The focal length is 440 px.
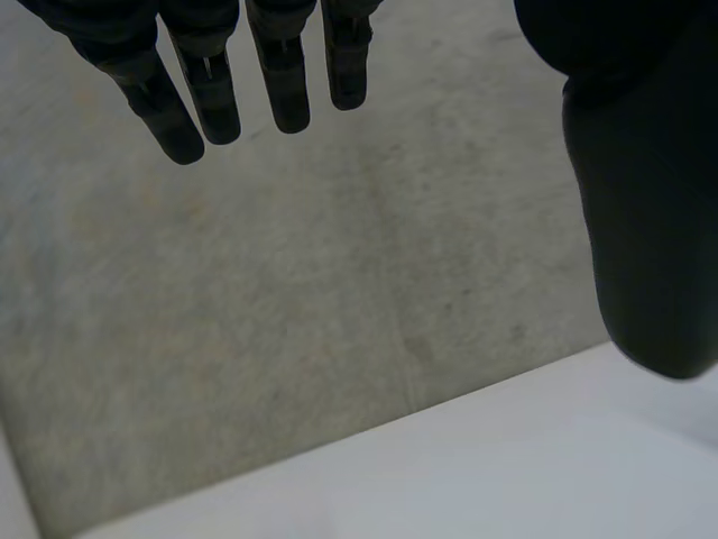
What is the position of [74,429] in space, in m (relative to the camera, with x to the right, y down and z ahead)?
(-0.397, 0.217, 0.606)

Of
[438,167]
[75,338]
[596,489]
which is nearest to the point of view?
[596,489]

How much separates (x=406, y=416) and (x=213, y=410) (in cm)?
30.2

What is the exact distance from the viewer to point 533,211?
0.76 metres

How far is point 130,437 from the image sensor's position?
24.53 inches

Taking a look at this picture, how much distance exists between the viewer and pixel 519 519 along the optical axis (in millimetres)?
465

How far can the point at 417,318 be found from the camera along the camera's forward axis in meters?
0.72

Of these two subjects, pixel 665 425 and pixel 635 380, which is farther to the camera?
pixel 635 380

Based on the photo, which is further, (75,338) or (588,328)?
(588,328)

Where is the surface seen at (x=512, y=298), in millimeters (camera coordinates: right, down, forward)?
(261, 43, 754)

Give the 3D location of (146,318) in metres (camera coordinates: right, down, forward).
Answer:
(-0.304, 0.064, 0.625)

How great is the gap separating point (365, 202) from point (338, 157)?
0.08 metres

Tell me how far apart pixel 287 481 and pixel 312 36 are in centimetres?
65.2

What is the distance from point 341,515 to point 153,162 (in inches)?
20.85

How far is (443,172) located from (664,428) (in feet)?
1.54

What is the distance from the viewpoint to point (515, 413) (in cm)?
64.5

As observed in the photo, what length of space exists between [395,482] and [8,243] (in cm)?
59.7

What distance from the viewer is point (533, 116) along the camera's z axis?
29.33 inches

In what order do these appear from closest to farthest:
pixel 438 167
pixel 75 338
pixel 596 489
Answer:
pixel 596 489
pixel 75 338
pixel 438 167

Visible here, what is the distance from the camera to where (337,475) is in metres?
0.60

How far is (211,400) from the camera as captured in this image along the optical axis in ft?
2.13

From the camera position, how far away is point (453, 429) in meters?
0.65
